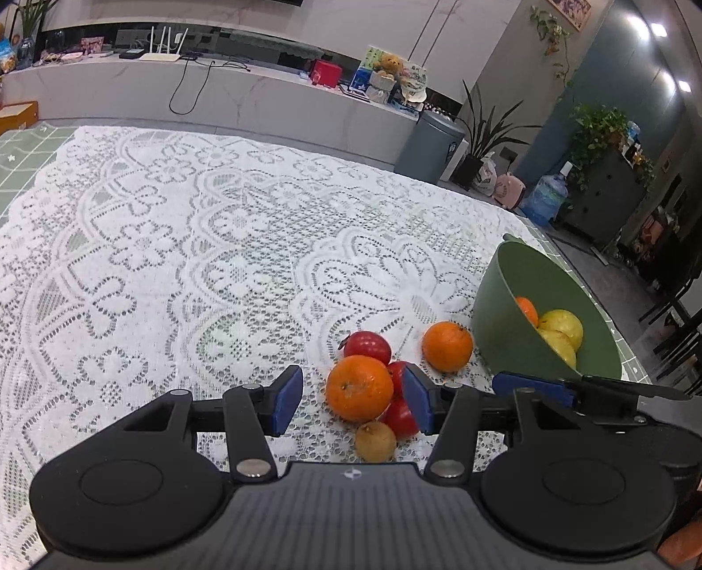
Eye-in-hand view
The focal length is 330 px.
How long would a straight line from the small brown fruit seen at x=376, y=441 to the point at x=90, y=184 be?
A) 0.714 meters B) 0.382 meters C) 1.336 meters
Answer: B) 0.382 meters
How long would a straight line from the point at x=234, y=122 to the point at x=286, y=238 be?
A) 2.463 meters B) 1.437 meters C) 0.839 meters
Answer: B) 1.437 meters
How long would a straight line from the point at x=534, y=354 to the point at x=153, y=143 be?
A) 0.513 meters B) 0.968 meters
Answer: A) 0.513 meters
How long would a straight line from the point at x=526, y=302 to the point at x=292, y=100 be?
A) 2.970 meters B) 1.520 meters
Answer: B) 1.520 meters
Answer this for the image: the point at x=90, y=184 closer to the camera than the small brown fruit seen at x=376, y=441?
A) No B) Yes
Answer: A) No
What's the depth of the point at x=526, y=302 in this frame?
A) 0.336 meters B) 0.239 meters C) 0.122 meters D) 0.171 meters
Answer: A) 0.336 meters
What's nearer the camera in this picture, the point at x=153, y=143 or the point at x=234, y=122?
A) the point at x=153, y=143 B) the point at x=234, y=122
Answer: A) the point at x=153, y=143
How big is the depth gap between the point at x=292, y=100 and the point at x=534, y=354?
A) 0.264 meters B) 1.196 meters C) 0.436 meters D) 0.723 meters
Answer: B) 1.196 meters
